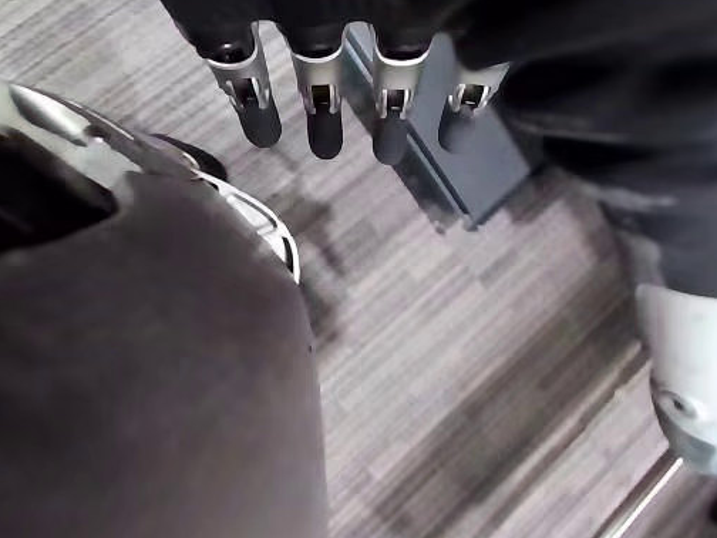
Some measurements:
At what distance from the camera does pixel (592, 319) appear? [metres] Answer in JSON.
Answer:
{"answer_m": 0.777}
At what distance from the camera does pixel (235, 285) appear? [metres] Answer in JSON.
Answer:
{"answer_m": 0.161}
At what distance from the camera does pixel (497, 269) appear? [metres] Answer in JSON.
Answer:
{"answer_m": 0.712}
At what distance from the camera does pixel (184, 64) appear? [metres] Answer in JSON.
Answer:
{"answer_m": 0.549}
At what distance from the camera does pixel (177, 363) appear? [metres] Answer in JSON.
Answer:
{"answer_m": 0.118}
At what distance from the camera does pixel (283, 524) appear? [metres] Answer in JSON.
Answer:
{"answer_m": 0.129}
